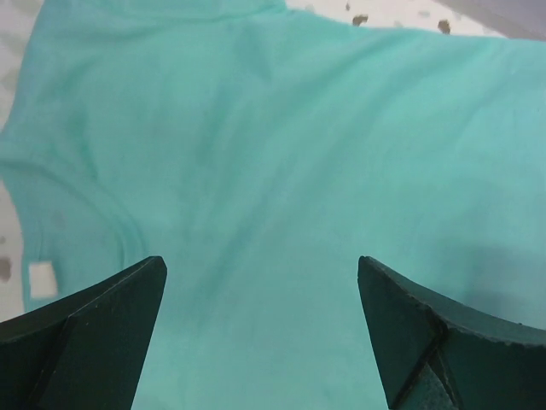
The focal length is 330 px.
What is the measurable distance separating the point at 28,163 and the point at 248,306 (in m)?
0.207

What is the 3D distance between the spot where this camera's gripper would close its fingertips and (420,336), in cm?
7.7

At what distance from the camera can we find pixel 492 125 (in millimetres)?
388

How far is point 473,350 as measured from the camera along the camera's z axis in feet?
0.208

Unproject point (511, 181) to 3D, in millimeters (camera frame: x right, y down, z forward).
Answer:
(284, -32, 401)

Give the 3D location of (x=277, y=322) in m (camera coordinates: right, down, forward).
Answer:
(-0.001, 0.107, 0.310)

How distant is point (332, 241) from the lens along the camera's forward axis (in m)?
0.325

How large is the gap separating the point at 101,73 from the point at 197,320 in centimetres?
21.5

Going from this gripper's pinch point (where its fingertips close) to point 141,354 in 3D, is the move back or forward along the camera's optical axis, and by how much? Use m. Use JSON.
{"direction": "back", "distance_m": 0.027}

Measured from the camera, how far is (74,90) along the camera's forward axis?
25.1 cm

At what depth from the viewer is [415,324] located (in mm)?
89

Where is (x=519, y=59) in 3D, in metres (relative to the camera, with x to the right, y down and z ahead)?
(0.291, -0.179, 0.398)

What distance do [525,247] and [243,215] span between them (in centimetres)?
36.4

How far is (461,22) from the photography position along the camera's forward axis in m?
0.368

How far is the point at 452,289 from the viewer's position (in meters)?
0.377

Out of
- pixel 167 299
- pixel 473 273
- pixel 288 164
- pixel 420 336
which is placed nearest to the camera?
pixel 420 336

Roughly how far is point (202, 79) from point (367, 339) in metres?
0.297

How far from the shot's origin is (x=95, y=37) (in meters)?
0.254

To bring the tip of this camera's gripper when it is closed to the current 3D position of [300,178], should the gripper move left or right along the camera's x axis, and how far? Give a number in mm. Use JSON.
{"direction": "right", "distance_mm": 29}

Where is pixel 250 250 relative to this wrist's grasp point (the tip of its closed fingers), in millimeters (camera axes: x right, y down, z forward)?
(-17, 14, 151)

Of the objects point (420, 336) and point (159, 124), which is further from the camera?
point (159, 124)

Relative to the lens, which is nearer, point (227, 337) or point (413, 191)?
point (227, 337)

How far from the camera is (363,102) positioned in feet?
1.087

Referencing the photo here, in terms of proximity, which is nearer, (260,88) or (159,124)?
(159,124)

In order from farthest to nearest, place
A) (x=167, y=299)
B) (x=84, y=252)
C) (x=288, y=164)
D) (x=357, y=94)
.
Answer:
(x=357, y=94) > (x=288, y=164) > (x=167, y=299) > (x=84, y=252)

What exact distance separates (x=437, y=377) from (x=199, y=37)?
29.2 centimetres

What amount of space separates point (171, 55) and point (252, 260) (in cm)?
18.7
